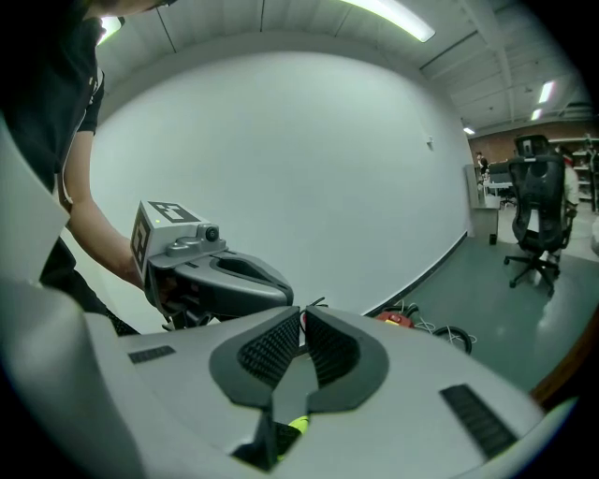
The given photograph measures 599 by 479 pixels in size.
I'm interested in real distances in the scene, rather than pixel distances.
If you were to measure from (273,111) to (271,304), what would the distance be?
950 millimetres

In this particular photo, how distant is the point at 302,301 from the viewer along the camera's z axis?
2.703 feet

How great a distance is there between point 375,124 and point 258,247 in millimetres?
1167

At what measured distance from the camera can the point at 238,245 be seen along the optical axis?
702mm

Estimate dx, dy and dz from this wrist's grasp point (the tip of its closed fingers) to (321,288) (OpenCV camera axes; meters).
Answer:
(0.148, 0.262, 0.733)

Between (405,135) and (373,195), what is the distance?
0.706m

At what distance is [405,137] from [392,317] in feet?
4.382

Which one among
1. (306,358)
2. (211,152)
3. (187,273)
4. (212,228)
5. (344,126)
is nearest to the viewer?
(187,273)

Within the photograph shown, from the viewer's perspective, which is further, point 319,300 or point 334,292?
point 334,292

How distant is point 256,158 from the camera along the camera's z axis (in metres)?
0.663

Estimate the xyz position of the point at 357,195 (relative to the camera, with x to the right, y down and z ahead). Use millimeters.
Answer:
(368, -267, 815)

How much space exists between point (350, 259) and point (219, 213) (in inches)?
31.74

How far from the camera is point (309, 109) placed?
0.677 metres

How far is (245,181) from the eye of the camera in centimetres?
66.8

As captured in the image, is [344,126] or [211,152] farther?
[344,126]

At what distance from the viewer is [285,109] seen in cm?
65.0

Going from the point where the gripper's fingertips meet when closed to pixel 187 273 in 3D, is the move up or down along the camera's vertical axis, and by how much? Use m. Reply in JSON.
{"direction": "up", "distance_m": 0.021}

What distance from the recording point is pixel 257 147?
655 mm

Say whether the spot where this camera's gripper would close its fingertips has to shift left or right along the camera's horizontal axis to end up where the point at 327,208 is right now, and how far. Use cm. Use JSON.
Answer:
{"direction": "right", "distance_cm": 16.8}

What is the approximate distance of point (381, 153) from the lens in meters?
0.817

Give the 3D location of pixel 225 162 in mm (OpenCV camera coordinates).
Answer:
(-382, -394, 630)

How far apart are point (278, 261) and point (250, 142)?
2.178 ft

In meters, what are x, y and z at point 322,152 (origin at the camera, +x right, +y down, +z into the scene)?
(0.137, -0.491, 0.733)

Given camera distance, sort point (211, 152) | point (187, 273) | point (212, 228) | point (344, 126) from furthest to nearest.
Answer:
point (344, 126) → point (211, 152) → point (212, 228) → point (187, 273)

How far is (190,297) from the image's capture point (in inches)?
4.43

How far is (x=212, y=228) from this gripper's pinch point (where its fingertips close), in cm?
12.9

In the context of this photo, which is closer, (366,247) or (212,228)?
(212,228)
